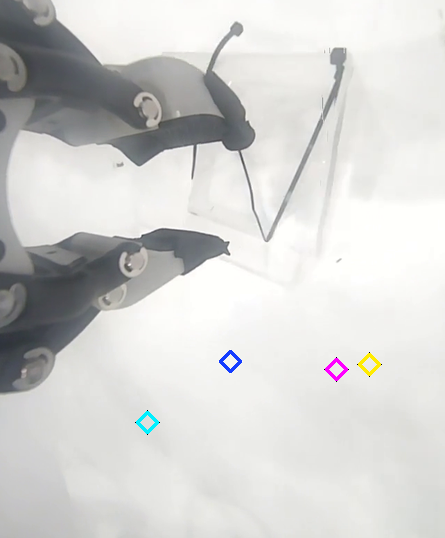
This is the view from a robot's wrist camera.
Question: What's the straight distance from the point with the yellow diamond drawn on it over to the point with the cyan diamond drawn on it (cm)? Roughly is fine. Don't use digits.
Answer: eighteen centimetres

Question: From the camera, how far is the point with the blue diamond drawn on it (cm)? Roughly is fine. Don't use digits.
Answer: twenty-two centimetres

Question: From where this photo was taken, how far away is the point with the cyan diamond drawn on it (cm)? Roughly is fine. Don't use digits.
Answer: twenty-seven centimetres

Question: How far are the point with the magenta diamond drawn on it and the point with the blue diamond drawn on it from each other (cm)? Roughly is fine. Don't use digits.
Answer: six centimetres

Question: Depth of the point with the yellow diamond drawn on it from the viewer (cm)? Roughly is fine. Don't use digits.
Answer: seventeen centimetres

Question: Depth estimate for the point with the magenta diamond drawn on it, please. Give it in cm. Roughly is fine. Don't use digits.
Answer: eighteen centimetres

